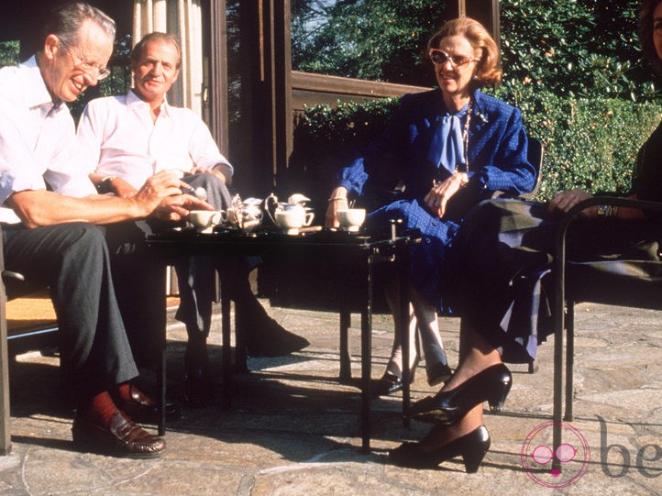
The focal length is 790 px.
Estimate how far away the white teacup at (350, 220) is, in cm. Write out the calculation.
Endpoints: (337, 217), (366, 217)
Real span ~ 10.3 cm
Span in pixels = 366 - 337 = 29 px
Distance = focal length * real span / span in pixels = 790 * 10.3 / 29 = 280.6 cm
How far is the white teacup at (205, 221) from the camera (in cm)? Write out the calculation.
Endpoints: (188, 221), (221, 221)
Real span ~ 12.2 cm
Span in pixels = 221 - 188 = 33 px
Distance = focal length * real span / span in pixels = 790 * 12.2 / 33 = 292.1 cm
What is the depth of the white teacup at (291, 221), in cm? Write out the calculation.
Endpoints: (273, 217), (314, 217)
Real span ~ 14.3 cm
Span in pixels = 314 - 273 = 41 px
Distance = focal length * real span / span in pixels = 790 * 14.3 / 41 = 275.5 cm
